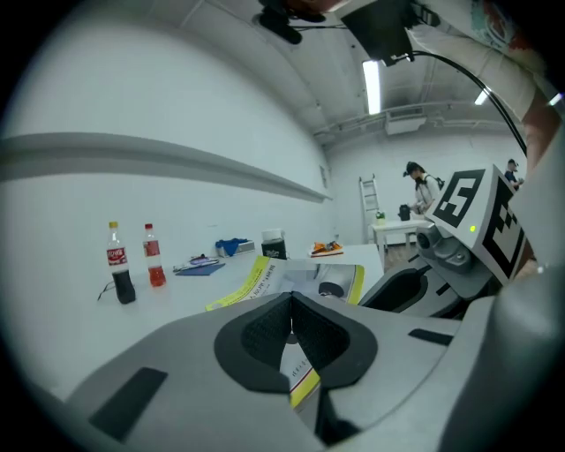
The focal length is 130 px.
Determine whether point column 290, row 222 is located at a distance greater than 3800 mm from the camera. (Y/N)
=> N.
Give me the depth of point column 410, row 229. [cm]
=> 91.8 cm.
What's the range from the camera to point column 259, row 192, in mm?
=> 1432 mm.
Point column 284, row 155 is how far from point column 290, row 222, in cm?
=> 93.8 cm.
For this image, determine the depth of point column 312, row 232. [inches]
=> 93.8 in.
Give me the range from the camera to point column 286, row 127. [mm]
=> 1864 mm.
